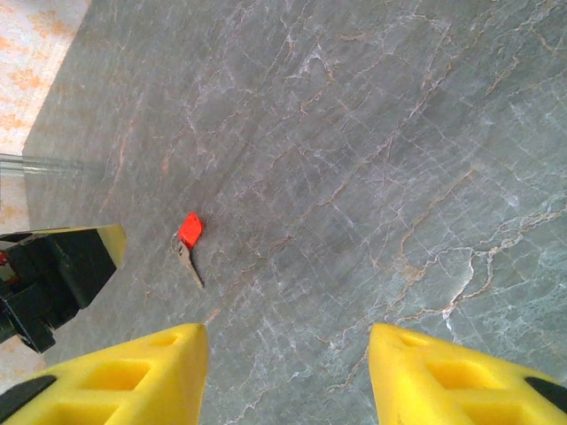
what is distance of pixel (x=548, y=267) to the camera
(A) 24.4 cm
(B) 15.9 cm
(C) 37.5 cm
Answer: B
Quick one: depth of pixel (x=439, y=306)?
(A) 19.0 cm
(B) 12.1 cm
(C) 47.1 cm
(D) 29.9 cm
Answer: A
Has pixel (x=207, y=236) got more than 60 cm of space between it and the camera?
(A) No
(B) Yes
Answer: A
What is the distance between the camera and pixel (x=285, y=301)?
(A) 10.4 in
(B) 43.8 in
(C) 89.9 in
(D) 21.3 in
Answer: A
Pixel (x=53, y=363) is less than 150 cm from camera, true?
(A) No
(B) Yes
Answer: B
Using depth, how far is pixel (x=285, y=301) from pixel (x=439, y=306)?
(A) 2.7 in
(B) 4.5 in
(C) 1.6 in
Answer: B
